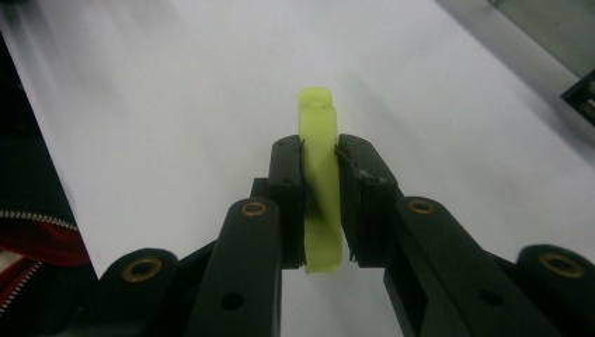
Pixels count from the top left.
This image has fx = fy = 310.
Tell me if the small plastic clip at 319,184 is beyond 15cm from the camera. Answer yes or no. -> no
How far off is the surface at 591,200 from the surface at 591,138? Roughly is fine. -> roughly 2cm
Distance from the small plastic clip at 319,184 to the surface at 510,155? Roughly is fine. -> roughly 8cm
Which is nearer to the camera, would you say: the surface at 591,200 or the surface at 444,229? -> the surface at 444,229
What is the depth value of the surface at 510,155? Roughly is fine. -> roughly 12cm
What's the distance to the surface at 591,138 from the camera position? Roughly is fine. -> roughly 11cm
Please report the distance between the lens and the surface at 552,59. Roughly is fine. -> roughly 12cm
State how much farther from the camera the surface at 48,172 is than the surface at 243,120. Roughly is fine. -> roughly 4cm
